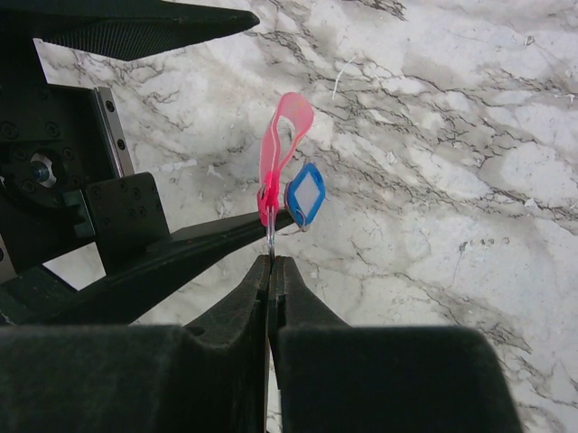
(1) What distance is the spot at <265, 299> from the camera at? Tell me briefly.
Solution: 9.7 centimetres.
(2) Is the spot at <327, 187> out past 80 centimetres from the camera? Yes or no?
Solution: No.
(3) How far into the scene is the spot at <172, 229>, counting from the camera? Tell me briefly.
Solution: The camera is 33.2 centimetres from the spot at <172, 229>.
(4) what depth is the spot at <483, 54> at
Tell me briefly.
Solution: Maybe 29.3 centimetres.
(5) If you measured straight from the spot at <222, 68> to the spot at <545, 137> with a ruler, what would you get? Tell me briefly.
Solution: Close to 28.2 centimetres.
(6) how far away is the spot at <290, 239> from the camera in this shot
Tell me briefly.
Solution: The spot at <290, 239> sits about 32.1 centimetres away.
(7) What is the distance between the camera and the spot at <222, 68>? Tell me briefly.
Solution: I'd estimate 31.6 centimetres.
